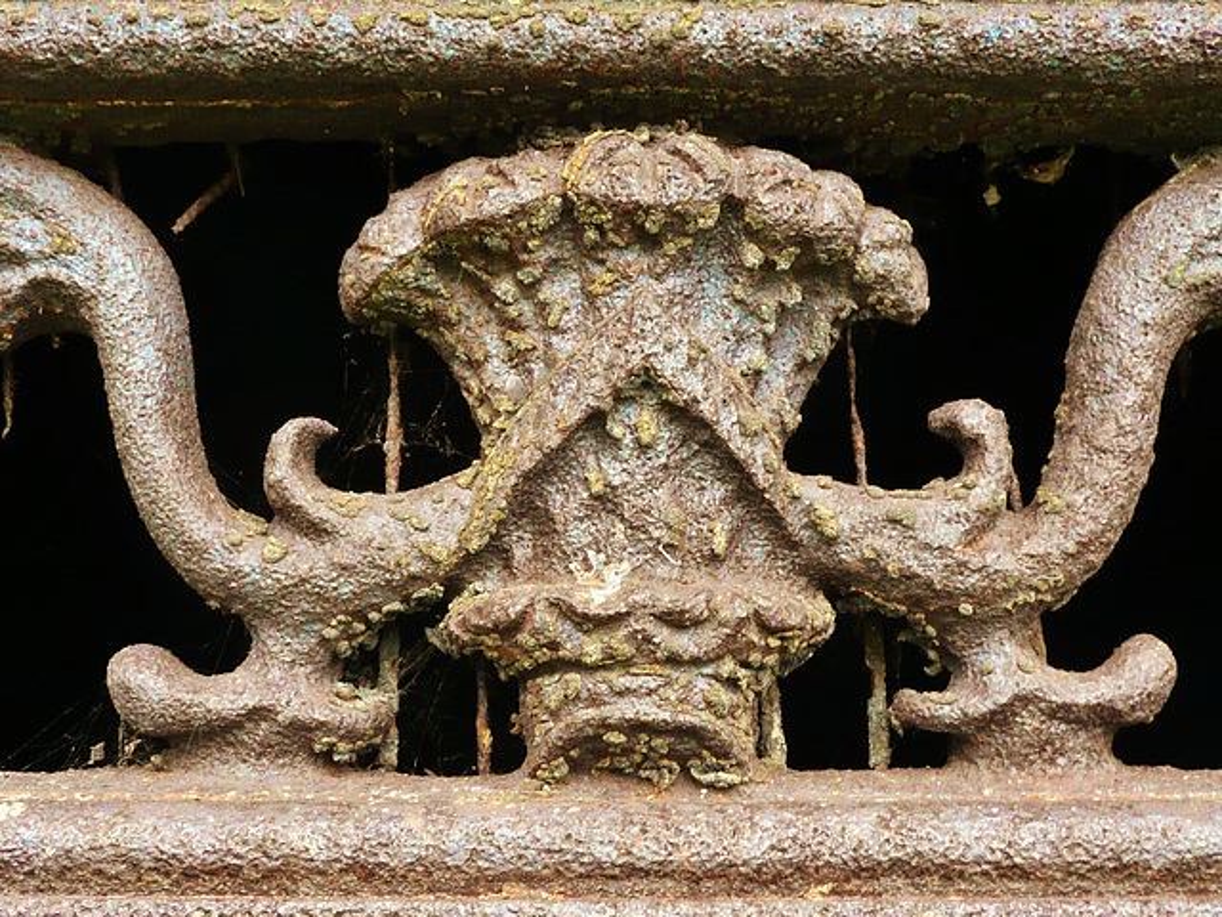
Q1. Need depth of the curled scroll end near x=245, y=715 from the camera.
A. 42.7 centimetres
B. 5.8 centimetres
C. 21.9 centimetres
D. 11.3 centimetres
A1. A.

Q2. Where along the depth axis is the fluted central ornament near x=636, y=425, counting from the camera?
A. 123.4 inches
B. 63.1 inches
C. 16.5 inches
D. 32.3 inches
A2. C.

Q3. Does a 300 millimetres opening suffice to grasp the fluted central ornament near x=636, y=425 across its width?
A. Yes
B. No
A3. A.

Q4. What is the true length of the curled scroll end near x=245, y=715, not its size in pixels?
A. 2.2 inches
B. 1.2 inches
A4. A.

